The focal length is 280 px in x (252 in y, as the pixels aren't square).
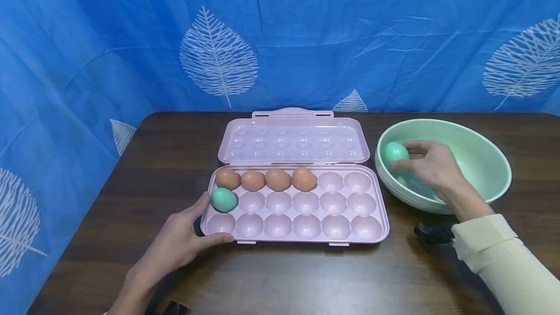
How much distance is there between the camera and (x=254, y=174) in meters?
0.524

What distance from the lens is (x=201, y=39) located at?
525 mm

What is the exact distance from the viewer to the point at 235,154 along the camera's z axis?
0.587 meters

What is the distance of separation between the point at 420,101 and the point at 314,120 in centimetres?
25.0

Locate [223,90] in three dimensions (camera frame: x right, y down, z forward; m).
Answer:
(-0.132, -0.175, 0.643)

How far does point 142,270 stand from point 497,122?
79.0 cm

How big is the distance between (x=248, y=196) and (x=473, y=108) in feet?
1.861

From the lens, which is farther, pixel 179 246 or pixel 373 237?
pixel 373 237

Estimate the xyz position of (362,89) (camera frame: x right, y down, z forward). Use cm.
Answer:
(18.6, -17.2, 63.9)

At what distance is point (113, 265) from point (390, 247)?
1.500ft

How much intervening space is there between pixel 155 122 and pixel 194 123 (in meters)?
0.104

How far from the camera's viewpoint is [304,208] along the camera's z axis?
1.642ft

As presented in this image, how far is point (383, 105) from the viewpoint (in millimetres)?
668

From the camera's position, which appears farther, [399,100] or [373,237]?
[399,100]

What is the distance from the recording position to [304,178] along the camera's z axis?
20.48 inches

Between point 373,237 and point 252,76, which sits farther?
point 252,76

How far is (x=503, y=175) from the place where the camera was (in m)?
0.471

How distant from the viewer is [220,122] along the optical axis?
0.700 m

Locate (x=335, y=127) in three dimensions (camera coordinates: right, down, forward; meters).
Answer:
(0.127, -0.077, 0.646)

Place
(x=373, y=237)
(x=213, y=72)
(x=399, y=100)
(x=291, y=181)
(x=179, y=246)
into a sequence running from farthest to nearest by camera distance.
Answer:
1. (x=399, y=100)
2. (x=213, y=72)
3. (x=291, y=181)
4. (x=373, y=237)
5. (x=179, y=246)

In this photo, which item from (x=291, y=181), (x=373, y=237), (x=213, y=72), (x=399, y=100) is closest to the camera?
(x=373, y=237)

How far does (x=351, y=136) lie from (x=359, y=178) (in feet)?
0.419

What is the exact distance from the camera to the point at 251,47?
0.545m
